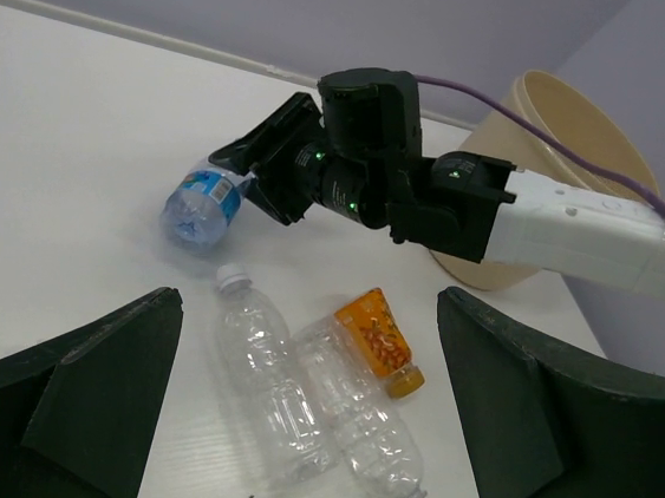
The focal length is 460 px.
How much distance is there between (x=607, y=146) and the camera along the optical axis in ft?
2.174

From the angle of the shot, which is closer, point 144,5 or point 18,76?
point 18,76

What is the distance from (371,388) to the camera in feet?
1.552

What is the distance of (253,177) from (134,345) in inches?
14.26

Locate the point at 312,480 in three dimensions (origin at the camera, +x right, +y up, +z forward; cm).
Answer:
(-1.8, -21.2, 42.2)

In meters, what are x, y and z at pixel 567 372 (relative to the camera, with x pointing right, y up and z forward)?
(0.040, -0.021, 0.079)

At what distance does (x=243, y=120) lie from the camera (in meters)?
0.649

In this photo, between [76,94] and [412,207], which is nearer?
[412,207]

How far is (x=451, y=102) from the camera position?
96.0 cm

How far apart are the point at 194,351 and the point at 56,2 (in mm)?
522

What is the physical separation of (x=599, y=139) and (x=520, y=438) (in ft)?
2.309

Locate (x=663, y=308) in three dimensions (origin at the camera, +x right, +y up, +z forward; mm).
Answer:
(541, -98, 754)

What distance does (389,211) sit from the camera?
348 mm

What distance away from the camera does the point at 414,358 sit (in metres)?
0.562

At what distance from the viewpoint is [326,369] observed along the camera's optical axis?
46.9cm

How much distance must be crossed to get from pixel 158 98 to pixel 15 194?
229mm

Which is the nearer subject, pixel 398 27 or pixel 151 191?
pixel 151 191

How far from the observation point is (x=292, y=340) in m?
0.462

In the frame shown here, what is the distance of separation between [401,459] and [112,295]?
31.0cm

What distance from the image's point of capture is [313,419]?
0.420 m

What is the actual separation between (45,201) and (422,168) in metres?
0.358

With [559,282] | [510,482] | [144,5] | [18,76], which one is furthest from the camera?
[559,282]

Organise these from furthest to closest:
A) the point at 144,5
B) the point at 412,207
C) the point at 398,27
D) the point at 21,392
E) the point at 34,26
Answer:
the point at 398,27 > the point at 144,5 > the point at 34,26 > the point at 412,207 > the point at 21,392
